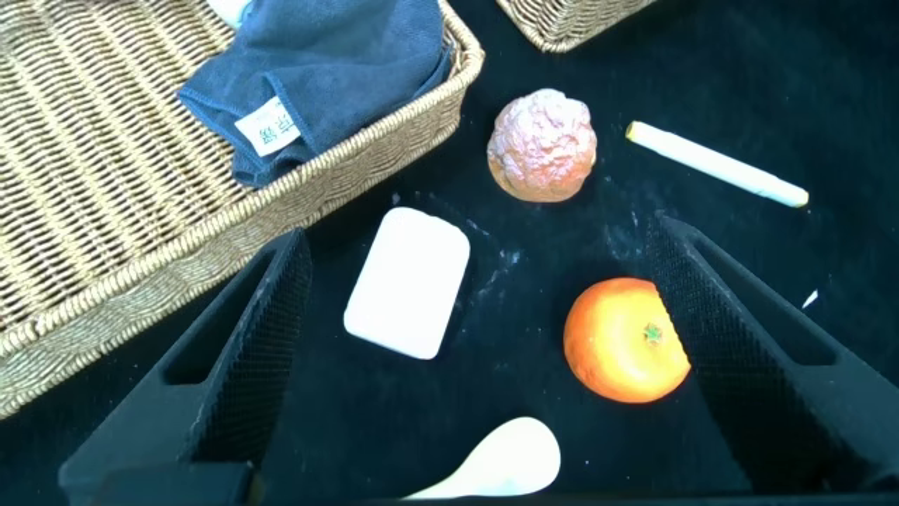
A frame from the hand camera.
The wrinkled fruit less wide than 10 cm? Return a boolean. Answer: true
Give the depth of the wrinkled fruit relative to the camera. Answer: 28.4 cm
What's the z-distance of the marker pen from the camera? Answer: 35.2 cm
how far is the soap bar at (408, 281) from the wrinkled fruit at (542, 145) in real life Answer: 11.9 cm
